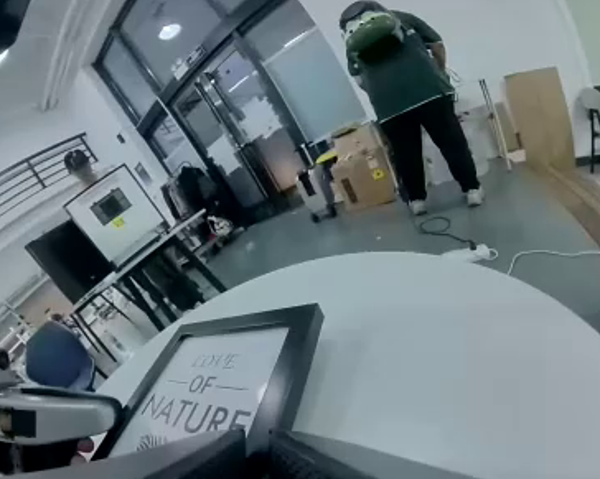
- Under 2 m from the camera, point (28, 234)?
- no
- What's the as-the-crow-flies distance from point (274, 186) to point (210, 150)? In metres, please. No need to be exact.
- I'd say 1.2 m.
- Can you tell how far the table at (472, 371) is from the camera? In metres, please. No need to be exact.
- I'd estimate 0.1 m.
